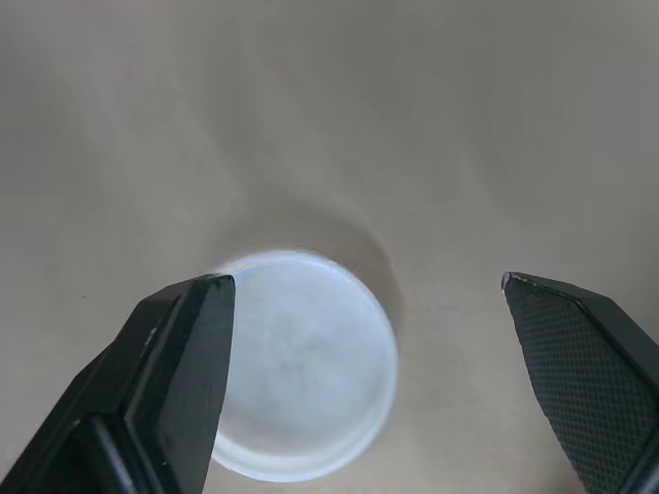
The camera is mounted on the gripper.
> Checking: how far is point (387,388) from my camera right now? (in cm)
Approximately 11.3 cm
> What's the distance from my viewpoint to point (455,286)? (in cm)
Approximately 11.9 cm
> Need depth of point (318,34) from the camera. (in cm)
Approximately 12.0 cm
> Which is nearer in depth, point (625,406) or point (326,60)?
Point (625,406)
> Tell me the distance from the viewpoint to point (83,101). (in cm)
Approximately 12.1 cm
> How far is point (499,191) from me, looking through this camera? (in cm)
Approximately 11.9 cm
